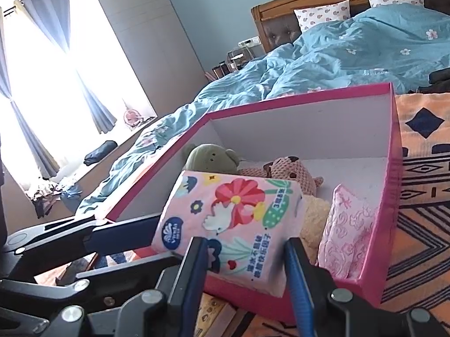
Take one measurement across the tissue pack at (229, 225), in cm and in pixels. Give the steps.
Physical span ≈ 5.1 cm
Edge pixels: (216, 274), (243, 176)
Span in pixels = √((243 − 216)² + (274 − 176)²) = 102 px
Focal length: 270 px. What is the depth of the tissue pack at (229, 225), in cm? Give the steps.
Distance = focal length × physical span / span in pixels = 270 × 5.1 / 102 = 13.5 cm
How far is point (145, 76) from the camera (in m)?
2.367
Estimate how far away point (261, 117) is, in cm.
38.2
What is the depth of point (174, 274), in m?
0.091
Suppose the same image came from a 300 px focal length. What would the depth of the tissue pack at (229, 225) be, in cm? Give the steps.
Distance = focal length × physical span / span in pixels = 300 × 5.1 / 102 = 15.0 cm
